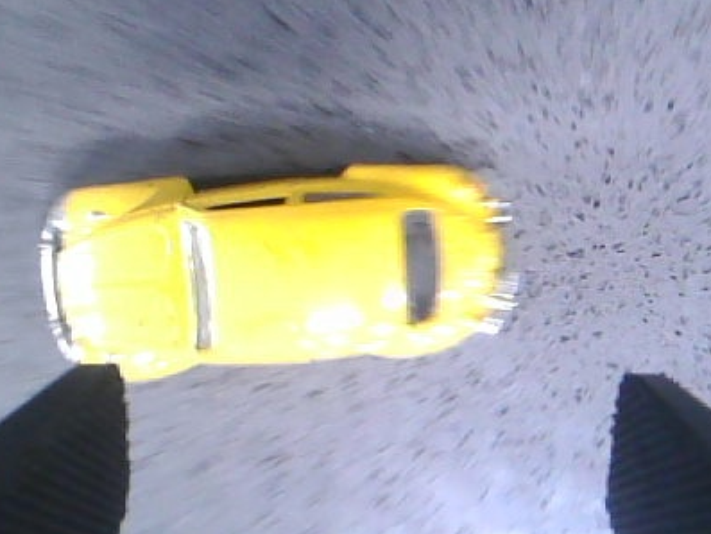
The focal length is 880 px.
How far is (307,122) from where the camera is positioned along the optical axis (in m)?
0.239

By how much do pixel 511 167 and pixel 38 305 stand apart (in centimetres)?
13.5

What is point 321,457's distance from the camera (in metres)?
0.249

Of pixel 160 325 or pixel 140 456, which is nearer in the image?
pixel 160 325

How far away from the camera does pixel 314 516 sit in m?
0.251

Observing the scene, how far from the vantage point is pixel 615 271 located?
244 mm

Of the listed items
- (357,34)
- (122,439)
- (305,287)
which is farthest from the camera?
(357,34)

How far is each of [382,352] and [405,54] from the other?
0.082 m

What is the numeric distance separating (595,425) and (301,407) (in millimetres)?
82

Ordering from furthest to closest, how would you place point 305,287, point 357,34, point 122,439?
point 357,34 > point 305,287 > point 122,439

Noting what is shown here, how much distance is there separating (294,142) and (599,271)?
91 mm

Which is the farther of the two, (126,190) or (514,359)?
(514,359)

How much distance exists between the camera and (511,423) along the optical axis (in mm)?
248

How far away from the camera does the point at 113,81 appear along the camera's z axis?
23.8cm

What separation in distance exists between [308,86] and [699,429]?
163 millimetres

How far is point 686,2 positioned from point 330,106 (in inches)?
3.95

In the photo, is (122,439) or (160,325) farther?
(160,325)

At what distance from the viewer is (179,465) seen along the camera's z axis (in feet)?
0.817

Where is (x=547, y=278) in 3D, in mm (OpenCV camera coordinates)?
(53, 3, 244)

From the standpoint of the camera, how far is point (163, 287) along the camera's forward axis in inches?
7.84

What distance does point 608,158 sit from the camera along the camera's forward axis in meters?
0.240

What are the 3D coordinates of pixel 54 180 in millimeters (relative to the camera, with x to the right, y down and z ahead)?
(-82, -24, 241)

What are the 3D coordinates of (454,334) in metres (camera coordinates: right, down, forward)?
(0.024, 0.016, 0.213)
